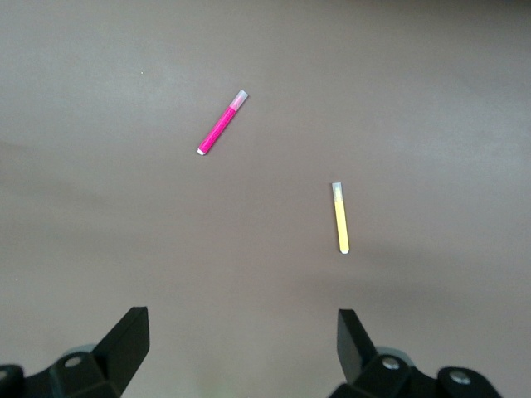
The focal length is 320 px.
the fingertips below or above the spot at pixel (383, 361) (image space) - above
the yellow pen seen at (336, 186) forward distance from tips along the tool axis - 42.0 cm
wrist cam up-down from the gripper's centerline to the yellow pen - 3.5 cm up
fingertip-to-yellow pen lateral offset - 13.8 cm to the right
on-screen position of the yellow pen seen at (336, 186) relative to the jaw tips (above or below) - above
